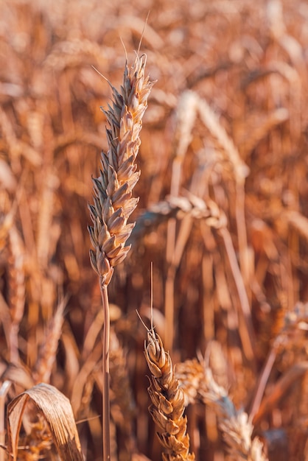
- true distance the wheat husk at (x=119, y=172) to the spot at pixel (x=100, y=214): 1.9 cm
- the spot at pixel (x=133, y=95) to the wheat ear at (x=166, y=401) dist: 12.5 cm
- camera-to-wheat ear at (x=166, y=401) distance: 32.3 cm
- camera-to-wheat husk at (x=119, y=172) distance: 31.7 cm
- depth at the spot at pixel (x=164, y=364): 32.0 cm
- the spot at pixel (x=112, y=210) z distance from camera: 31.6 cm
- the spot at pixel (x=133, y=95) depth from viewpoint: 31.8 cm
